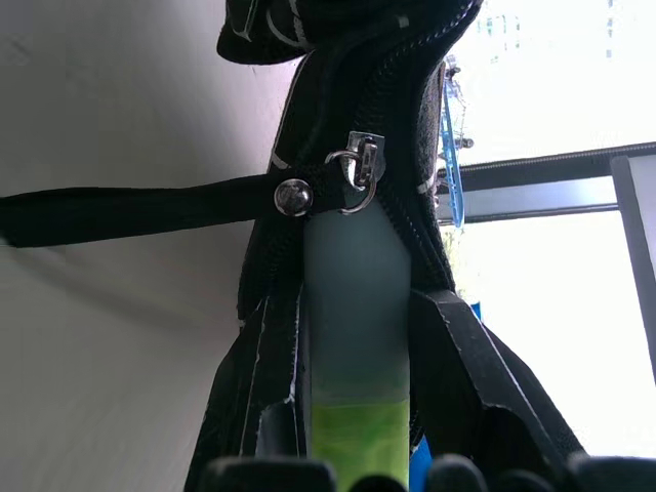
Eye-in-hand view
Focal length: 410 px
**Need to know if point <306, 95> is further from the camera than point <107, 419>. Format: JSON**
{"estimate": false}

**Tell me the distance from the viewpoint to the highlighter seen at <357, 309>. Answer in cm. Format: JSON**
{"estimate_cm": 8.6}

**How far do you reckon point <158, 204> is from the highlighter seen at <357, 309>, in cm? Format: JSON**
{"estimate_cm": 4.7}

**how far apart point <107, 419> and point <382, 422>
Answer in cm. Format: JSON**
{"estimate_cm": 7.1}

**What's the camera depth reading for point <90, 405>, in cm? Format: JSON**
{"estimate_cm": 10.1}

**Compute the depth of point <158, 204> in camera coordinates. Answer in cm. Format: JSON**
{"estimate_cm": 8.5}

**Any idea how far point <90, 405> is from point <69, 259>, in cm? Format: JSON**
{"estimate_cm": 3.7}

**Let me check the distance from point <306, 95> to point <343, 325>. Answer in cm. Format: JSON**
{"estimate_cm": 4.8}

